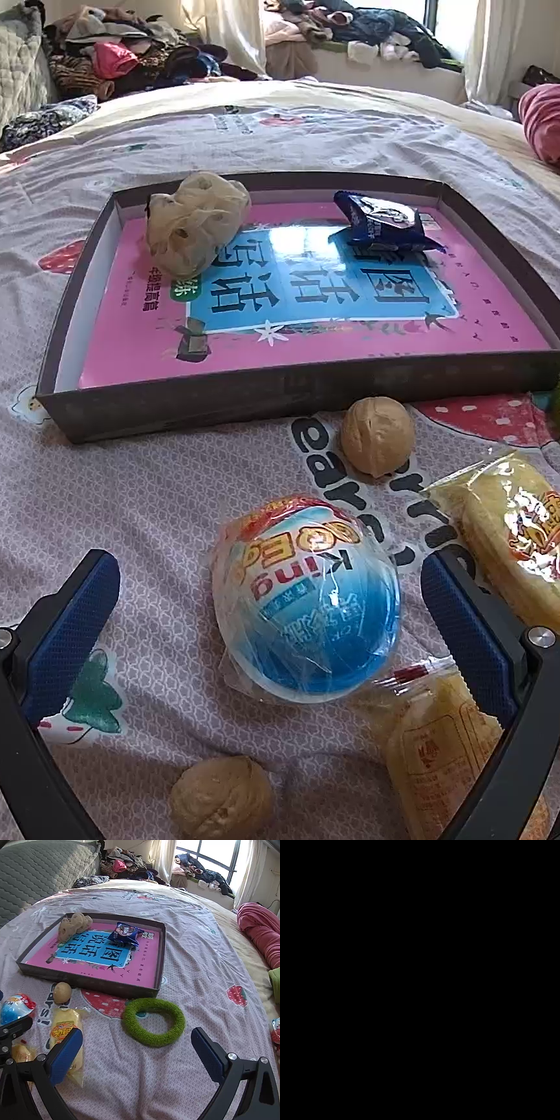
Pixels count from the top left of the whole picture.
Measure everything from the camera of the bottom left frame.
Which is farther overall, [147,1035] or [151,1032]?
[151,1032]

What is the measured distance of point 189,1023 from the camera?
0.181 meters

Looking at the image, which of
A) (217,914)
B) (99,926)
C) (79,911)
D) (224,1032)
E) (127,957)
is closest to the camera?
(224,1032)

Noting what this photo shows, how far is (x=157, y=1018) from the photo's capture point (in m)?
0.186

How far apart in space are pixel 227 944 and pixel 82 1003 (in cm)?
47.8

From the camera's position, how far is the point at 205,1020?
18.7 cm

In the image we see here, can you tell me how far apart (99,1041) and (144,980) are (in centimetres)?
12.4

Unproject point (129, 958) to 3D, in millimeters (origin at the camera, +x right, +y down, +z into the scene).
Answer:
(-21, -43, 264)

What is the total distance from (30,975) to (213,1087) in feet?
1.237

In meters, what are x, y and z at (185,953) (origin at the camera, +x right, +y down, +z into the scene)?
(0.107, -0.063, 0.298)

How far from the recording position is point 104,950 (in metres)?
0.270

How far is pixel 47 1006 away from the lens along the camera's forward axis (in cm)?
17.5

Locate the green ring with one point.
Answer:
[153, 1023]

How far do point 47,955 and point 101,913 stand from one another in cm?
18.8

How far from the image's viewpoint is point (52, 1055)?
0.062 meters

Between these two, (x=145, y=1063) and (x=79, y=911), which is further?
(x=79, y=911)

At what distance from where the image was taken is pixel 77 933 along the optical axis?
0.301 metres

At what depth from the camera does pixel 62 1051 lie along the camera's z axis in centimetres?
6.9
